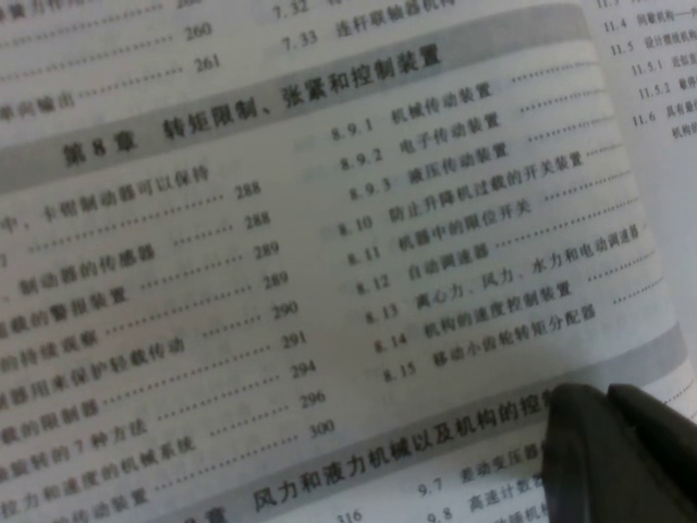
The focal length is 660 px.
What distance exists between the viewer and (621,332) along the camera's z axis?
0.13 metres

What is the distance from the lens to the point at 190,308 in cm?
12.3

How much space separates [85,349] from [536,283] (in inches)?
3.28

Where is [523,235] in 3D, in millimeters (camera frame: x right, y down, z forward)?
(34, -7, 124)

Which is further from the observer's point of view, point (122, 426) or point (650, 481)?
point (122, 426)

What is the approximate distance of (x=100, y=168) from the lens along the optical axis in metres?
0.12

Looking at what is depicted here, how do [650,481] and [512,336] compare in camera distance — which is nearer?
[650,481]

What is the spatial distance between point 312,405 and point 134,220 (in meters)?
0.05

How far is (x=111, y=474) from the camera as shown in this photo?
0.12 meters

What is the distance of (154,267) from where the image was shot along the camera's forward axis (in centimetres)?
12.3

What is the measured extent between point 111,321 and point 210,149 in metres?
0.04

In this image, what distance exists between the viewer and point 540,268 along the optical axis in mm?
123

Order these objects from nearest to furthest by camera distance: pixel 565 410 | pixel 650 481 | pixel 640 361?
pixel 650 481
pixel 565 410
pixel 640 361

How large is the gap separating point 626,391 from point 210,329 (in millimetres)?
73

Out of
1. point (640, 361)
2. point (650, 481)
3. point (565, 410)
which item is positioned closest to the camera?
point (650, 481)

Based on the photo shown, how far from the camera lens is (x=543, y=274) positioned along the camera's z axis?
0.403 ft

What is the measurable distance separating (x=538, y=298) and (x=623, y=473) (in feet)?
0.15

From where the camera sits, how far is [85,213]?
123mm

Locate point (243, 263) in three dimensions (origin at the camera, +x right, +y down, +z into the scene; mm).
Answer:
(-19, -1, 125)

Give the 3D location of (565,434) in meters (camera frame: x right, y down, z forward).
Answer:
(0.034, 0.025, 0.102)

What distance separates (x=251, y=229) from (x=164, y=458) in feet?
0.15

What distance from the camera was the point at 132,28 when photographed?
0.416 ft

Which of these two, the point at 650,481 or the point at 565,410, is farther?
the point at 565,410
